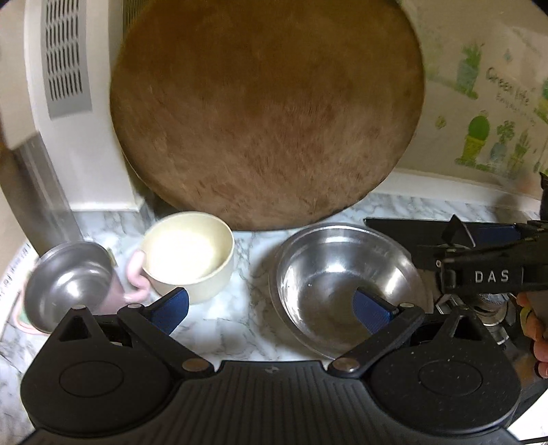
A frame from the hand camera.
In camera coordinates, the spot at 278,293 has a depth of 24.3 cm.
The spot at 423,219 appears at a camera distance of 43.7 cm.
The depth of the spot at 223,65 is 21.4 cm.
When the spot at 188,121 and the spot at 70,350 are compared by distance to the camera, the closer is the spot at 70,350.
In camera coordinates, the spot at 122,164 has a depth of 28.7 cm.
